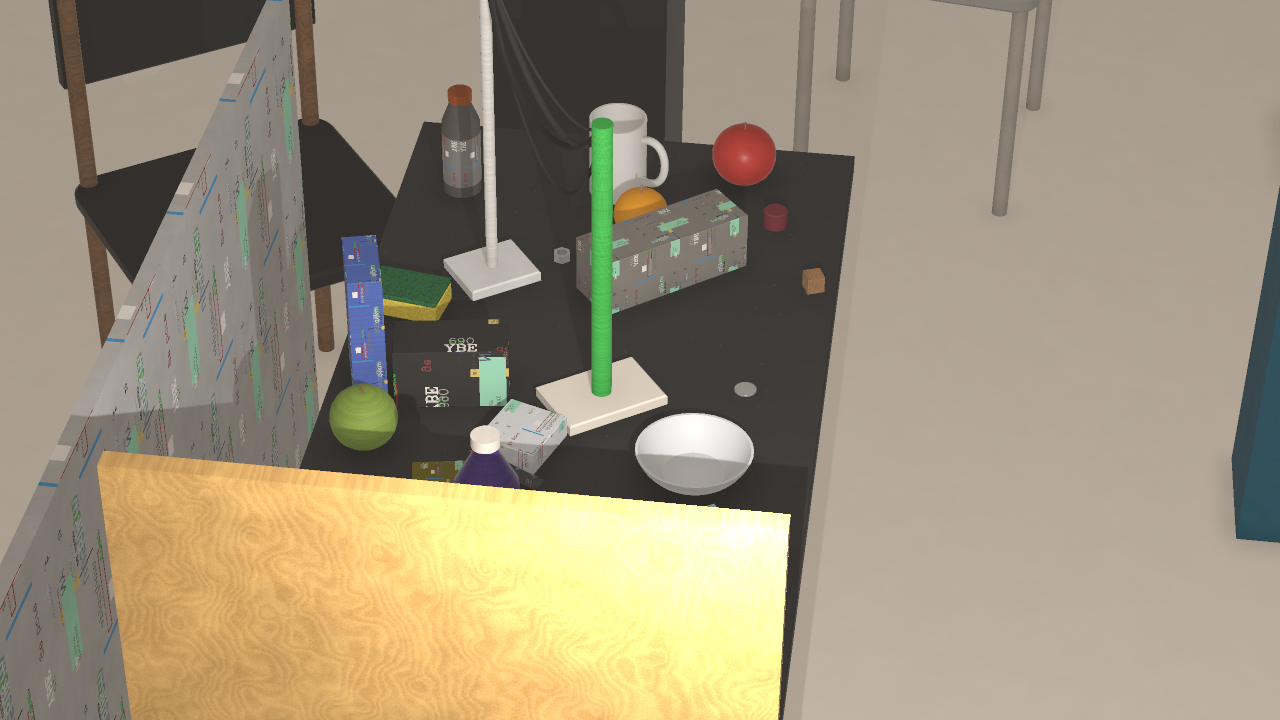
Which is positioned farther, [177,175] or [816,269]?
[177,175]

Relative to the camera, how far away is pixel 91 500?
2.939 m

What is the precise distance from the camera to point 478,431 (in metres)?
2.852

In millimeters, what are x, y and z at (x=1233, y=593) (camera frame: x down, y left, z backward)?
(363, -923, -4394)

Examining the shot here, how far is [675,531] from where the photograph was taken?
2341 millimetres

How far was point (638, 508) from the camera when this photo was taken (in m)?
2.344

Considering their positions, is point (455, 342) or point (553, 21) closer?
point (455, 342)

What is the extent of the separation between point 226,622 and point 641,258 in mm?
1000

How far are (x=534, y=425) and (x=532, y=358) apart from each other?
0.534 ft

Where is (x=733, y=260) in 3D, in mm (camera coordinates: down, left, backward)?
(-120, -113, -3423)

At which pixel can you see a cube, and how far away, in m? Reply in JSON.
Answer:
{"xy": [813, 281], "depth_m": 3.385}

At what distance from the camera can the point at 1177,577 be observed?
4.423 m

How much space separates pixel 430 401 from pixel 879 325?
185.9cm

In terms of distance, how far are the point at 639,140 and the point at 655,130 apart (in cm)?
130.8

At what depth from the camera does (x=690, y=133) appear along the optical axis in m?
5.431

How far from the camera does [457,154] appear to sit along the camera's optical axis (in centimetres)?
351.2

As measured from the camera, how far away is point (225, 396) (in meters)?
3.472

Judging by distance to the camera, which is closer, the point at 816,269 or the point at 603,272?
the point at 603,272
